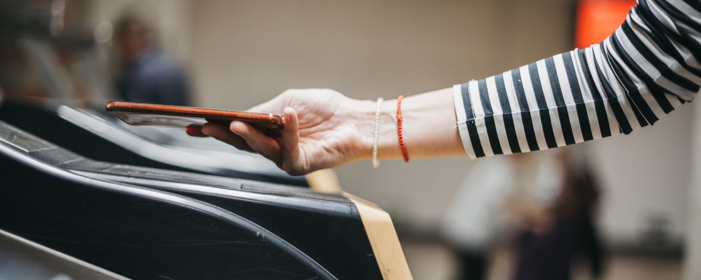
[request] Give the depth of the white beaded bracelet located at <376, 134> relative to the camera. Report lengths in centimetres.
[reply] Around 46.4 centimetres.
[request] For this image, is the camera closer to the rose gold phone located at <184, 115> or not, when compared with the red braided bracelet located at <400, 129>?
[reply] Yes.
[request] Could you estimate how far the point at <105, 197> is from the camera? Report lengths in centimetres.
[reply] Roughly 31.1 centimetres from the viewpoint.
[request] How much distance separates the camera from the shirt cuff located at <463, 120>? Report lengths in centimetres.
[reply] Approximately 42.4 centimetres.
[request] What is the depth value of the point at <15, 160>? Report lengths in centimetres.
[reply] The camera is 31.2 centimetres from the point at <15, 160>.
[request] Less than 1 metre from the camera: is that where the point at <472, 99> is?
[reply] Yes.
